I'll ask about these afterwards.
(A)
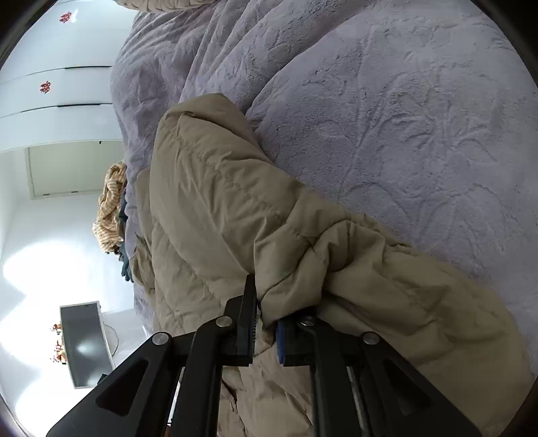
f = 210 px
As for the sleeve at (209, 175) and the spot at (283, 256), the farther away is the sleeve at (209, 175).
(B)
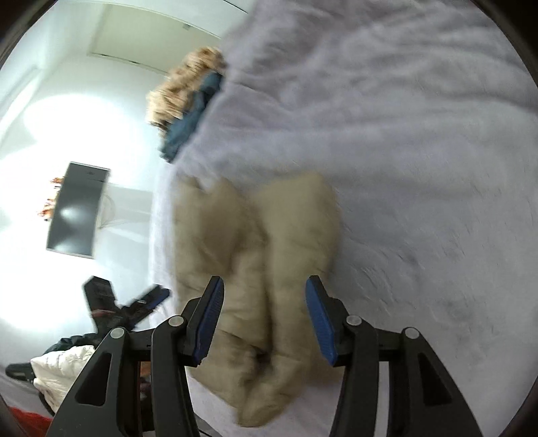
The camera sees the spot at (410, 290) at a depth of 15.6 cm.
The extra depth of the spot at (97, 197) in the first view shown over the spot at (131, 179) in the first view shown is 179.5 cm.
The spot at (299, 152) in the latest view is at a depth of 30.1 cm.
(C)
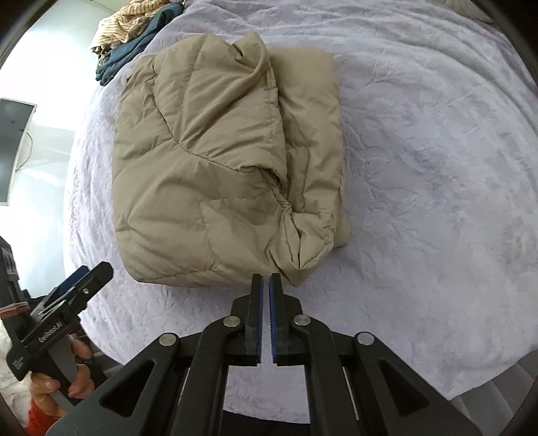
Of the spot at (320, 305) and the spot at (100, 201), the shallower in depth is the spot at (320, 305).
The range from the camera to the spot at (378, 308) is 15.8 cm.
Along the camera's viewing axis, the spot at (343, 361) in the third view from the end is 5.5 cm out.
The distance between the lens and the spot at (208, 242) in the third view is 16.4 cm.
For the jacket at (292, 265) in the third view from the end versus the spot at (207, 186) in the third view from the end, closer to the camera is the jacket at (292, 265) in the third view from the end.
